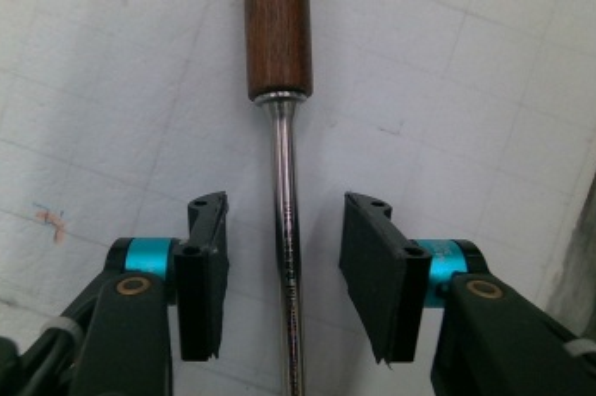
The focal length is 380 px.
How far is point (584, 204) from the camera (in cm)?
10.8
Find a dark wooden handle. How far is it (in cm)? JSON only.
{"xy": [276, 18], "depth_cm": 9.4}
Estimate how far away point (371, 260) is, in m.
0.07
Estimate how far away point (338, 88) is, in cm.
10.7
